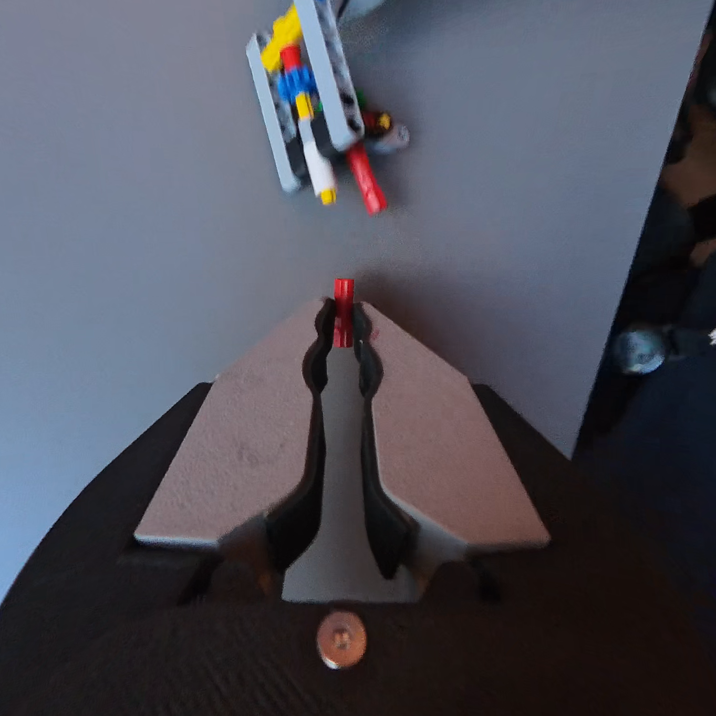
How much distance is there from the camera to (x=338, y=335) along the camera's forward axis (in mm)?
127

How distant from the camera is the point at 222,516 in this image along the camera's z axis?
6.8 centimetres

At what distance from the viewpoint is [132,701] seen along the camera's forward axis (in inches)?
1.79

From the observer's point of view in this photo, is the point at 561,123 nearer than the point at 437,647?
No

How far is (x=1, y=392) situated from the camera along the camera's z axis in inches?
4.85

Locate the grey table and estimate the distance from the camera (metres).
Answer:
(32, 113), 0.127 metres

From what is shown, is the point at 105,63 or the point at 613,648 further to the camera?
the point at 105,63

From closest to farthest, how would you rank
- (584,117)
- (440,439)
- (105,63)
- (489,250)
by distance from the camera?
(440,439), (105,63), (489,250), (584,117)

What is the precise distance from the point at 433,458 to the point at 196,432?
0.150 feet

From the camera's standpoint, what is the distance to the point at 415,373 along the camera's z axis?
0.099 m

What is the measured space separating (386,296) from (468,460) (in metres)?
0.100

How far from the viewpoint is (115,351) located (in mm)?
134

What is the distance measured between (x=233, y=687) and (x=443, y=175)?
18.2 cm

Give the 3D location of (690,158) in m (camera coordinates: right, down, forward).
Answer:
(0.974, -0.587, 1.259)

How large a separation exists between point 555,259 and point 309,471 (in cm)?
17.3

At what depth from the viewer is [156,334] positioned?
13.8 cm

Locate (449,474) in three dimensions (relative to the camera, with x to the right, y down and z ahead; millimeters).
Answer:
(16, 20, 76)

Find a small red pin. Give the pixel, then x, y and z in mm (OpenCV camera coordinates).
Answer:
[342, 314], at (-5, -13, 128)

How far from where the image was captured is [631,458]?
238 mm
